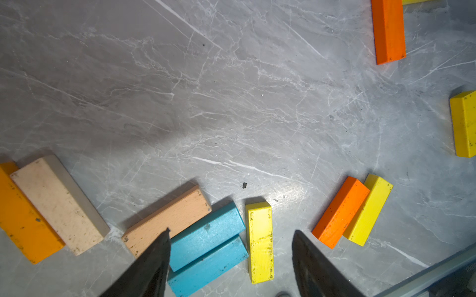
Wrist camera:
side-to-side offset of the tan block at column 167, row 218 from fingertips
Give it in cm. Left 6.7 cm.
From the wrist camera view, is the yellow block at column 259, row 241 on the gripper's left side? (yes/no) No.
Estimate how far from the lens the tan block at column 167, row 218 is. Give it in cm. Roughly 17.2 cm.
Is the gripper going to be short of the yellow block at column 259, row 241 even after moving 10 cm in the direction it points? (yes/no) No.
